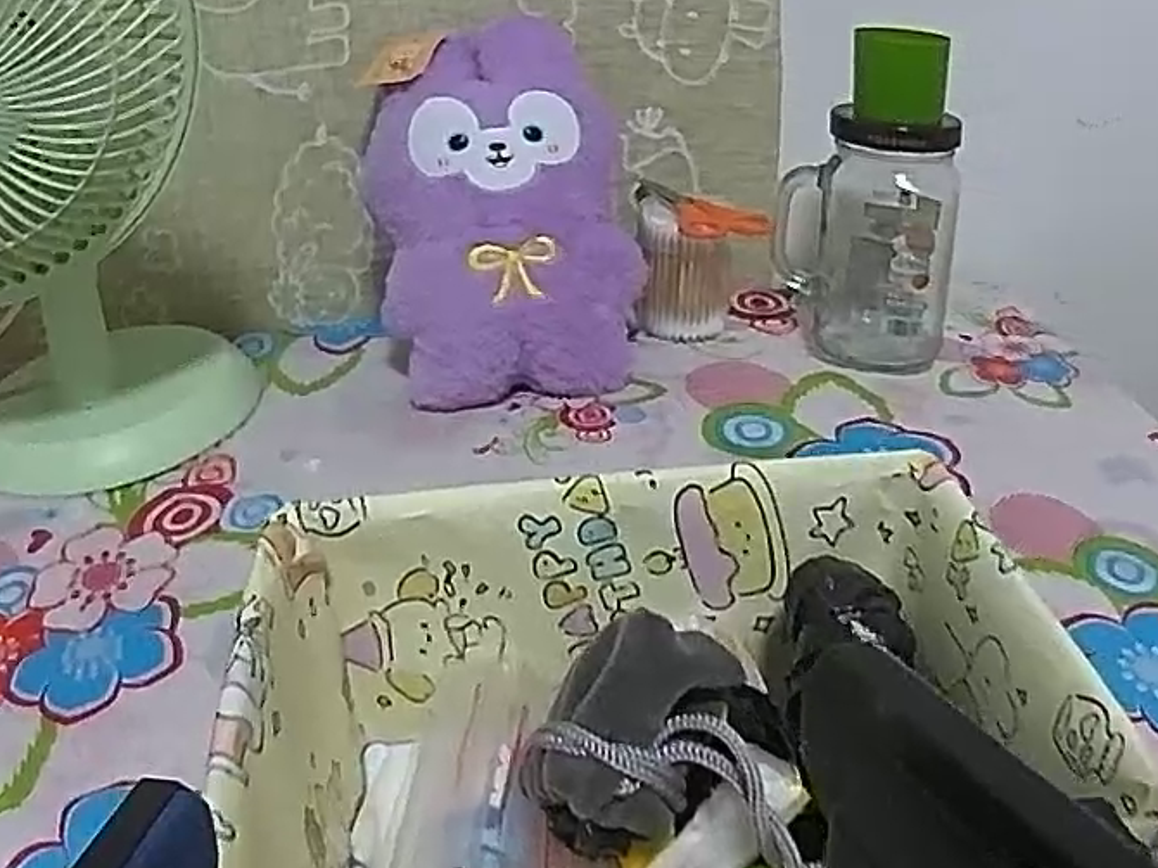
[request] If I crop a thin strip at a time from the left side, which of the green lid or the purple plush toy stays in the picture longer?
A) the purple plush toy B) the green lid
[reply] B)
[request] If the green lid were pushed sideways until it fit snugly against the purple plush toy, which way would it travel in the photo, right or left?
A) right B) left
[reply] B)
